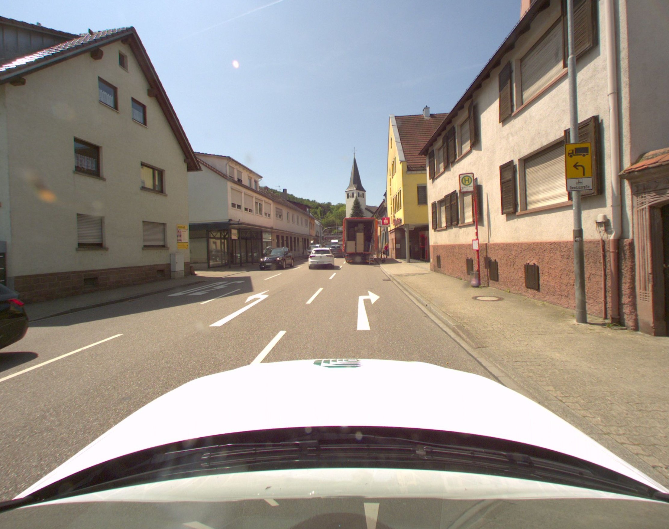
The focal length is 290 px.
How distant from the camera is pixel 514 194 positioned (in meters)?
7.73

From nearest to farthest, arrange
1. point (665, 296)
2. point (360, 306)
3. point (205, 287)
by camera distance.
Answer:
point (665, 296), point (360, 306), point (205, 287)

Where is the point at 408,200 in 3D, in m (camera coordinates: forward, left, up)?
(23.24, -5.88, 5.12)

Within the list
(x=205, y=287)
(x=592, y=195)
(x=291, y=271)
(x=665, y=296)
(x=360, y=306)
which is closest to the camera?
(x=665, y=296)

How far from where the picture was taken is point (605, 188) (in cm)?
508

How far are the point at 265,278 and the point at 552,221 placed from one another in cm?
1269

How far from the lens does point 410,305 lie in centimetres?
781

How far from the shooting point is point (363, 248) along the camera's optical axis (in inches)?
1131

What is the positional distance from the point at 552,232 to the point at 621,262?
178 centimetres

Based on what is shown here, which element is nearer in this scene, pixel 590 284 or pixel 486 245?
pixel 590 284

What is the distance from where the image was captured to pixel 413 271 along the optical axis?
16833 millimetres

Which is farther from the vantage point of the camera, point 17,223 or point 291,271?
point 291,271

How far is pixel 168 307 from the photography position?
872cm

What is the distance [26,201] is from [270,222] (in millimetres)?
22592

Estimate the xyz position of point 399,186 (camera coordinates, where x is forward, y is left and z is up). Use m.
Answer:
(24.88, -5.56, 6.66)

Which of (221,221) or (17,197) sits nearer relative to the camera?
(17,197)

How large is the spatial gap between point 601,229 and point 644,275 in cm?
103

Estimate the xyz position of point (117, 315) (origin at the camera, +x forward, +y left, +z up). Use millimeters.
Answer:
(7878, 5806, -1315)

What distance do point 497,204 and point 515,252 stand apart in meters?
1.74

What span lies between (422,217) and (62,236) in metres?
21.3

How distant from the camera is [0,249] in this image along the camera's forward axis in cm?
896

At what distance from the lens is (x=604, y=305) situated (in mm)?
5241

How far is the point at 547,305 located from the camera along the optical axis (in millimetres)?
6441
